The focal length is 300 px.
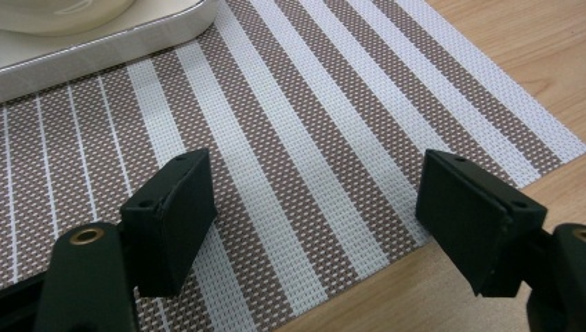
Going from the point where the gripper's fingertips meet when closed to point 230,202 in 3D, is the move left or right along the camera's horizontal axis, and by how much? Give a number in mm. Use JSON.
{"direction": "left", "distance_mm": 32}

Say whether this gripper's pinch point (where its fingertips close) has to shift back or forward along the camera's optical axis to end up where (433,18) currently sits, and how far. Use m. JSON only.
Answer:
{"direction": "forward", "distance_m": 0.037}

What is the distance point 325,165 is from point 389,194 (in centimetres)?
2.5

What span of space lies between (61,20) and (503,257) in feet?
0.565

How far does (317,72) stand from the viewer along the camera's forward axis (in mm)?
133

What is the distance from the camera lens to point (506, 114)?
12.3 centimetres

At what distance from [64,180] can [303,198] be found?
0.087m

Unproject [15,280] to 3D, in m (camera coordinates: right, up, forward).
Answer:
(-0.085, -0.035, 0.092)

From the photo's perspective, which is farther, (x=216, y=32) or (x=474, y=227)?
(x=216, y=32)

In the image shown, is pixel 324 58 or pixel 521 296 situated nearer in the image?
pixel 521 296

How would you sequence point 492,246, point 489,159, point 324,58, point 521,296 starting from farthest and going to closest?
1. point 324,58
2. point 489,159
3. point 521,296
4. point 492,246

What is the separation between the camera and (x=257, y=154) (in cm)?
11.4

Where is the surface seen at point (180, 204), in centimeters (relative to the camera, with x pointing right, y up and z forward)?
(-2.7, -0.9, 7.1)

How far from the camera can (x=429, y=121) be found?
0.397 ft

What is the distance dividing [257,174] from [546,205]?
103 mm

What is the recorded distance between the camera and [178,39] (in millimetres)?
135

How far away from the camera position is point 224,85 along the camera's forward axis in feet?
0.425

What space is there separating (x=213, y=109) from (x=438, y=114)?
92mm

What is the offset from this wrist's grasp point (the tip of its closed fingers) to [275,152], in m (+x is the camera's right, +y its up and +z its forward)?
(-0.016, 0.013, 0.000)

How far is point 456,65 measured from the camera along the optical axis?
13.5 centimetres

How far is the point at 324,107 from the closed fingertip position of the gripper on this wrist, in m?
0.034

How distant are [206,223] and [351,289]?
49 millimetres

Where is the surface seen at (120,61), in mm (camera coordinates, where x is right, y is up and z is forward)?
(-76, 46, 132)

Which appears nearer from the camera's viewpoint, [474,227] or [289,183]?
[474,227]

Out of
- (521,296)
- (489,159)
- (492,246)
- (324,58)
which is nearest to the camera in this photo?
(492,246)

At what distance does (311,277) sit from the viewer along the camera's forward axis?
0.094 meters

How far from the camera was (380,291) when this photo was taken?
9.2 centimetres
